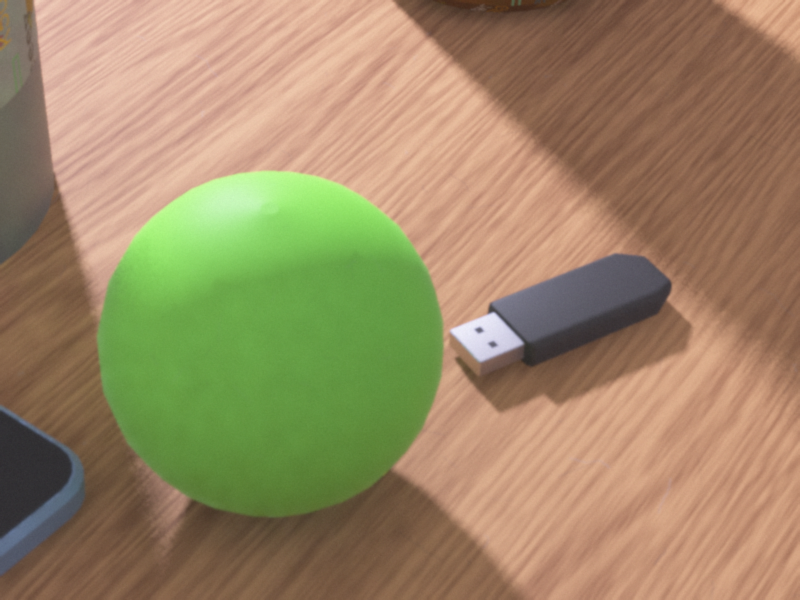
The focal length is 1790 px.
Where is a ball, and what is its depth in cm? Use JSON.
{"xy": [271, 344], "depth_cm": 31.3}
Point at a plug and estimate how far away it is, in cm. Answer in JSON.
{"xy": [563, 313], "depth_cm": 39.6}
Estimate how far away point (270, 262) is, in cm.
31.7
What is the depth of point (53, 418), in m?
0.376
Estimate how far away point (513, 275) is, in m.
0.416
